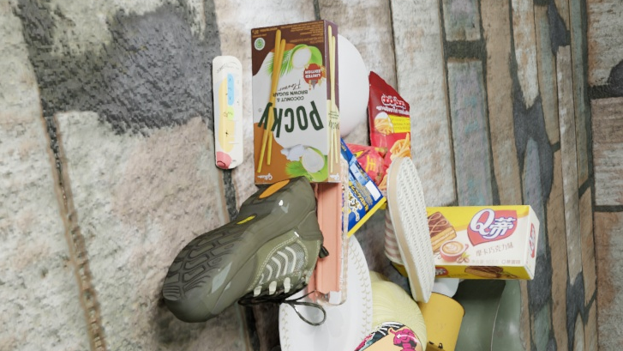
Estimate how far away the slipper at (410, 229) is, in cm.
118.1
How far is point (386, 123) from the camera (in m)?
1.231
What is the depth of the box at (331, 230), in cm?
96.9
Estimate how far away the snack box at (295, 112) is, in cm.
93.7
